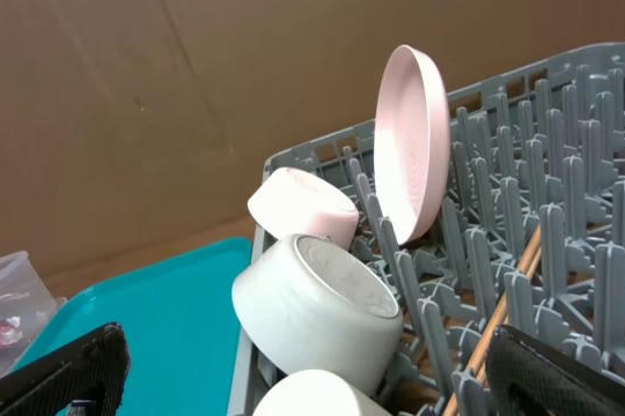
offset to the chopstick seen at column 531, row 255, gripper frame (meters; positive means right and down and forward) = 0.180, 0.089, 0.185
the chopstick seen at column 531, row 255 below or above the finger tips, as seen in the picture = above
